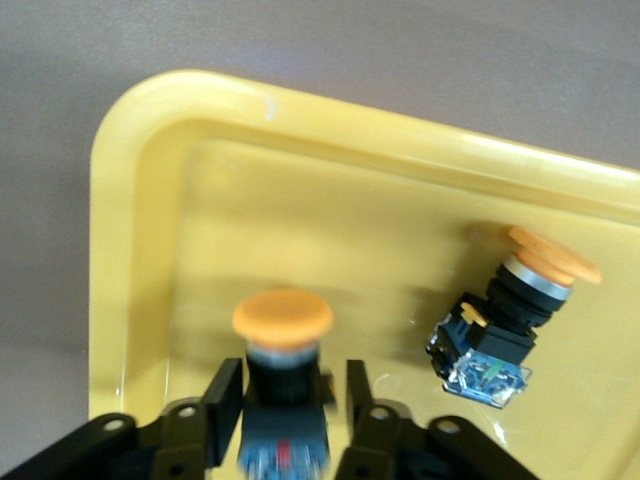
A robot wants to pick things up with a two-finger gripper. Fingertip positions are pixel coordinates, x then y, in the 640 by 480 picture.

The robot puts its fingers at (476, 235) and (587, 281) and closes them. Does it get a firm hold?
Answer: Yes

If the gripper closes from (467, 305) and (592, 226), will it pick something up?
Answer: No

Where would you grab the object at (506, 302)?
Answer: [[416, 279], [554, 331]]

